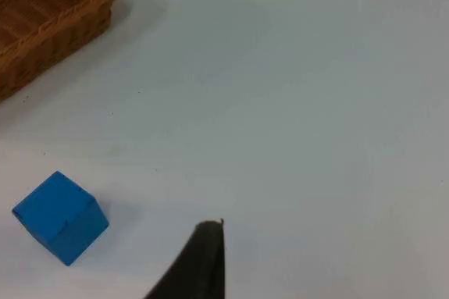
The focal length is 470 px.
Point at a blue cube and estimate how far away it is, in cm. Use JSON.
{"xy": [61, 215], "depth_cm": 39.2}
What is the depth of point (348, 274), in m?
0.399
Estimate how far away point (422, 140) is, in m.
0.484
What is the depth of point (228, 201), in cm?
44.8
